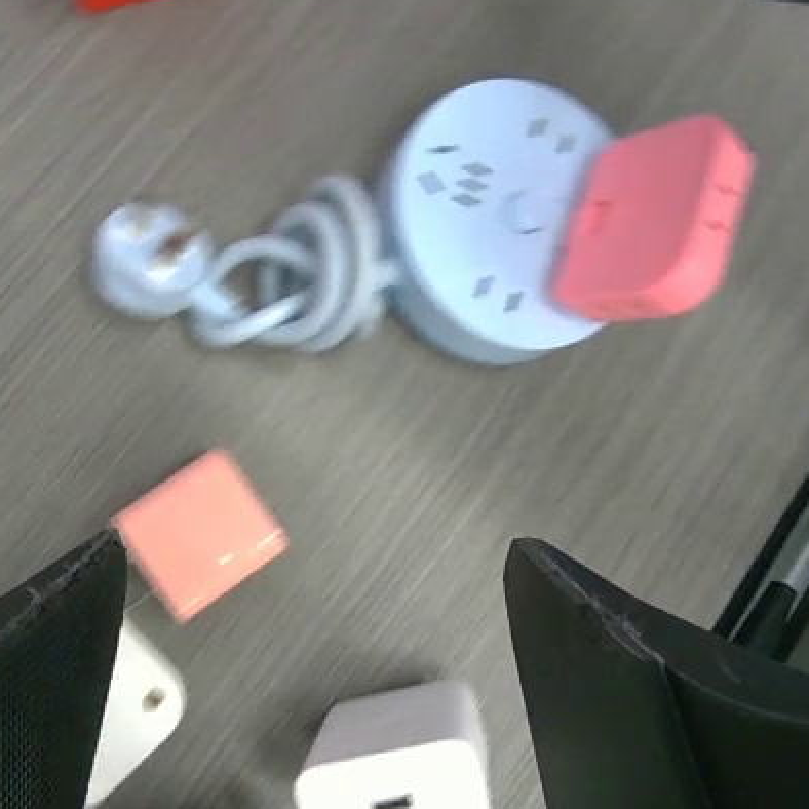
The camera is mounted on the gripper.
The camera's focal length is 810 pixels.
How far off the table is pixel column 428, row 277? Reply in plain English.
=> Relative to the table, the height of pixel column 428, row 277 is 33 millimeters.
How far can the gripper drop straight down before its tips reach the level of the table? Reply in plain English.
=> To bring its tips level with the table, the hand must descend 145 millimeters.
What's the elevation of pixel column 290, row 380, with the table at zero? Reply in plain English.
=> Measured up from the table, pixel column 290, row 380 is at 0 millimeters.
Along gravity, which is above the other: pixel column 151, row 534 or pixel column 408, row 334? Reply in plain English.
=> Of pixel column 151, row 534 and pixel column 408, row 334, pixel column 151, row 534 is higher.
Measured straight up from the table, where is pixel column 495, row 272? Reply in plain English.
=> Relative to the table, the height of pixel column 495, row 272 is 32 millimeters.
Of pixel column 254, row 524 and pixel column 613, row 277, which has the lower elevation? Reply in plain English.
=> The one that's lower is pixel column 254, row 524.
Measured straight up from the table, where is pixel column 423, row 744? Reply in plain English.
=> Pixel column 423, row 744 is 66 millimeters above the table.
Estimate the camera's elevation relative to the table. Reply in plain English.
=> The lens's height over the table is 292 millimeters.
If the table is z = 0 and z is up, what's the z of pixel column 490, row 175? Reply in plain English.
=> Relative to the table, the height of pixel column 490, row 175 is 31 millimeters.
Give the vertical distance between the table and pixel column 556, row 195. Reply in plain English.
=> Relative to the table, the height of pixel column 556, row 195 is 31 millimeters.
